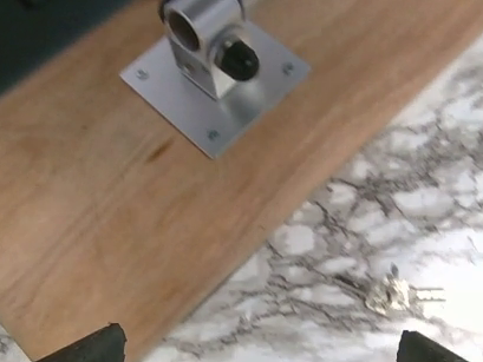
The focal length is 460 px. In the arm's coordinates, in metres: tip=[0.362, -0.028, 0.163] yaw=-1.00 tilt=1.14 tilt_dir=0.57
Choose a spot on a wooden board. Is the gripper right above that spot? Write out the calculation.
Wooden board: pixel (73, 208)
Spot straight below the gripper: (261, 338)
Gap right in the picture ≈ -0.121 m
Gap up in the picture ≈ 0.082 m
Picture right, in the arm's axes = (cos(yaw), sin(yaw)) = (cos(-1.00), sin(-1.00)) = (0.540, -0.841)
Picture up, in the arm's axes = (-sin(yaw), cos(yaw)) = (0.841, 0.540)
Move = gap right × picture right + gap up × picture up = -0.121 × (0.540, -0.841) + 0.082 × (0.841, 0.540) = (0.004, 0.146) m
Target = tip + move = (0.362, -0.028) + (0.004, 0.146) = (0.366, 0.118) m
Distance to move = √(0.004² + 0.146²) = 0.146 m
Lined up (within 0.02 m)? 0.146 ≥ 0.02, so no
